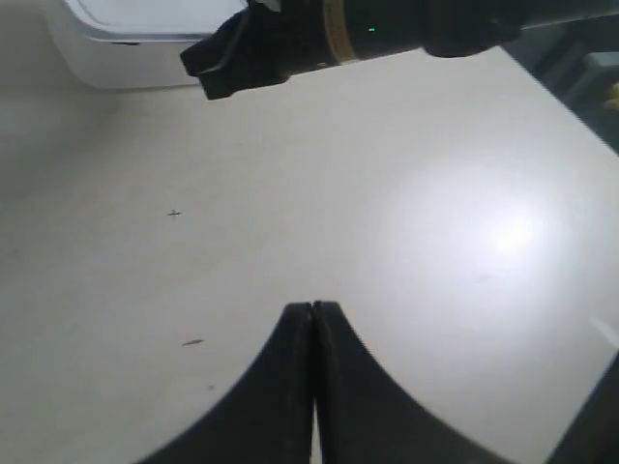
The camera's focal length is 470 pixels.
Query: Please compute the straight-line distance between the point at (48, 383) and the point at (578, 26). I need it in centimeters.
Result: 201.5 centimetres
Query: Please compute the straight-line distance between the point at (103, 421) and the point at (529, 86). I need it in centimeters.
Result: 80.6 centimetres
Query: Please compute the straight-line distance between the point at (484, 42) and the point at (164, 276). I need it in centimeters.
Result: 24.9 centimetres
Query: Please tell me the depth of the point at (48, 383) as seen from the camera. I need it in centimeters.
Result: 26.8 centimetres
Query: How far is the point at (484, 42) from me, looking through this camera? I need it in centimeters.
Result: 24.4 centimetres
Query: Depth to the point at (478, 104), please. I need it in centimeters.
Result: 69.9 centimetres
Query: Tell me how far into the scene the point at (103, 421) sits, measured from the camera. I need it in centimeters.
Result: 26.7 centimetres
